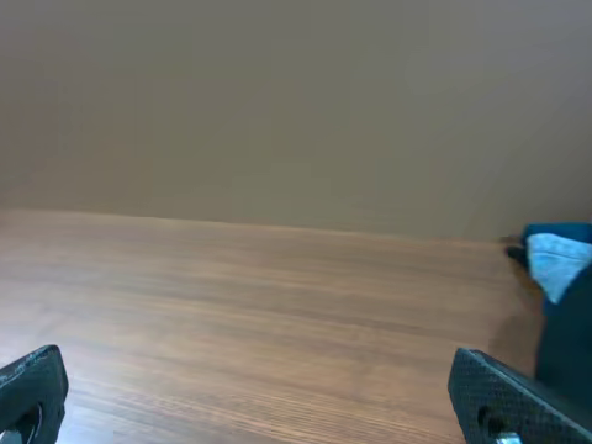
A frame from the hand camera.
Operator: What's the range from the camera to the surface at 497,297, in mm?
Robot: 471
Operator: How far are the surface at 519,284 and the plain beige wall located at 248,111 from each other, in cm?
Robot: 42.6
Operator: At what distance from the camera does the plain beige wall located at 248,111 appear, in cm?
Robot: 59.3
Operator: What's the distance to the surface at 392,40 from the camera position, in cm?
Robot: 51.0
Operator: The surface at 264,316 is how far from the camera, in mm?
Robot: 447
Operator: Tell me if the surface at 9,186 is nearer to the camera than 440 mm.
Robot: No.
